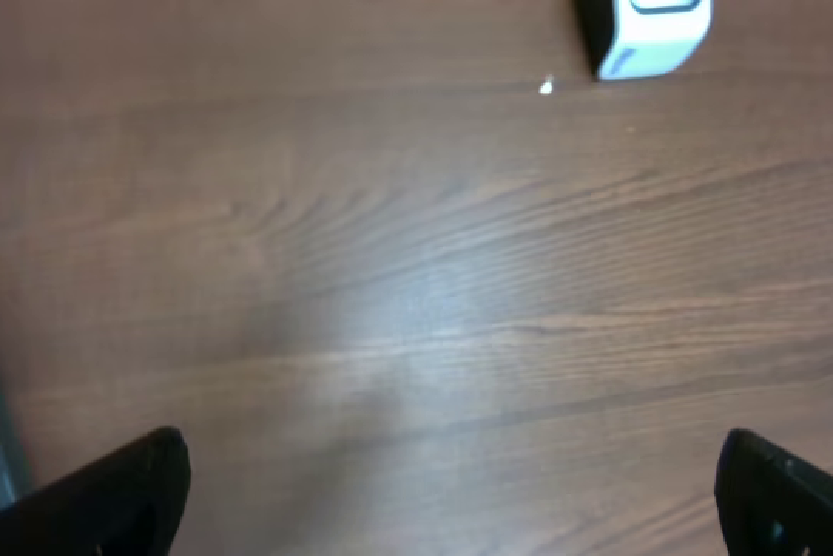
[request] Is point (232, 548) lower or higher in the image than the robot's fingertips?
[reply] lower
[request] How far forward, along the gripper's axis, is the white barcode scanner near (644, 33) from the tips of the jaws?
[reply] 39 cm
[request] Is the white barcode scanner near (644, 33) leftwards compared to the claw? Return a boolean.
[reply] false
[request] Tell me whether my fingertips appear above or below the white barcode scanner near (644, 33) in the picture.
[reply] below
